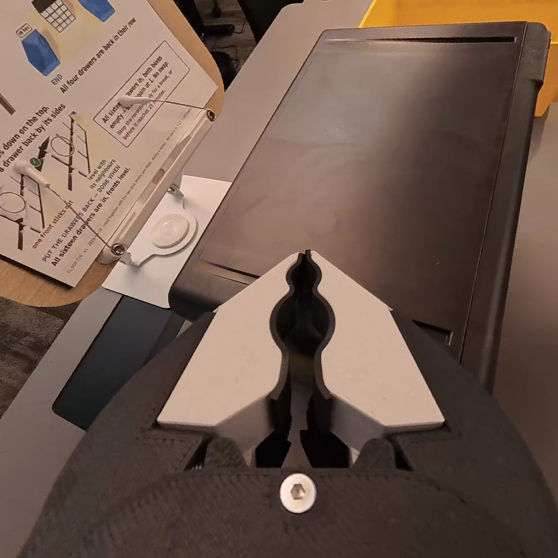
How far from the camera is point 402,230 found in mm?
148

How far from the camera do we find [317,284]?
107 mm

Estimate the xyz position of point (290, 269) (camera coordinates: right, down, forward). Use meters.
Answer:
(0.006, -0.004, 0.117)

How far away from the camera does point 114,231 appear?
31.2cm

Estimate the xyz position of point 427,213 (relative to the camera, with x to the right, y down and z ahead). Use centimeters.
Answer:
(7.7, -3.4, 14.8)

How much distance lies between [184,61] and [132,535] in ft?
1.400

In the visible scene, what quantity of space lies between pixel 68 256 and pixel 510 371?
432 millimetres

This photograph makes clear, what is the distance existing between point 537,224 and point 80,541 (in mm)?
462

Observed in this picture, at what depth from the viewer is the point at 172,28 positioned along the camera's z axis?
0.347 metres

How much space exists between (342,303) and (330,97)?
6.86 inches

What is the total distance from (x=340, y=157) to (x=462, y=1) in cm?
55.8

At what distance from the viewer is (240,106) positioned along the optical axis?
0.604 m

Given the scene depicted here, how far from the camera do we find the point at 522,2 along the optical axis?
44.3cm

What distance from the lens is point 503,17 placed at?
1.534 feet

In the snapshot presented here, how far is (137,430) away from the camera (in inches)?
2.63

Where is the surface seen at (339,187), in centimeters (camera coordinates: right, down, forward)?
(3.6, -5.2, 17.1)

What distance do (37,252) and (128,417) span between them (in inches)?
10.70

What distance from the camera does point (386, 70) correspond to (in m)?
0.205
